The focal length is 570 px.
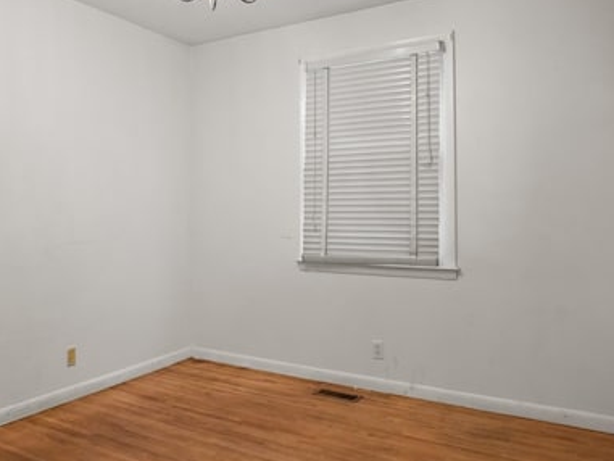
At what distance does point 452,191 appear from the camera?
3826 millimetres

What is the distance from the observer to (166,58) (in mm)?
4575

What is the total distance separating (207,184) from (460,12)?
2.33m

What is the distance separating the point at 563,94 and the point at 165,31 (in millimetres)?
2911

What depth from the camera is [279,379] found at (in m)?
4.32

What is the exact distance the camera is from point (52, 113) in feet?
11.7

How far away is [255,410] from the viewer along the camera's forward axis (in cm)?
364

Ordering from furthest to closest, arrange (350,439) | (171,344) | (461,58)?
(171,344), (461,58), (350,439)

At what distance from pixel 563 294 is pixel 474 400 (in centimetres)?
87

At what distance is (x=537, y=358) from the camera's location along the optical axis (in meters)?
3.63

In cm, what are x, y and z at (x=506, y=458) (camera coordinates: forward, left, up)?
(304, -101, -117)

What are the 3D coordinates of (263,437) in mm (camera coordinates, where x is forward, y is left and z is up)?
(3199, 250, -1162)

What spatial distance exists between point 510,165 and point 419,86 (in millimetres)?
795

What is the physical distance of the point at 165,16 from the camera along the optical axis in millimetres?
4111

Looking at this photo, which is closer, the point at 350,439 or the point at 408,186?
the point at 350,439

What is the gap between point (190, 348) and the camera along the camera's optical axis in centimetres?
486

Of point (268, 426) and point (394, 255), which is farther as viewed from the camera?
point (394, 255)

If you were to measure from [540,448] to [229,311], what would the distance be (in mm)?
2464

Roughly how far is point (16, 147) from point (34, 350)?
1289mm

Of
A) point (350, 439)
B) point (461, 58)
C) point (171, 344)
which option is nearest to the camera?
point (350, 439)

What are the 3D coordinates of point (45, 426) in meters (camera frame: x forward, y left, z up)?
(3.27, 1.56, -1.17)

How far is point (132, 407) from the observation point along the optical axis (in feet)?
12.0

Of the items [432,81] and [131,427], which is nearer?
[131,427]
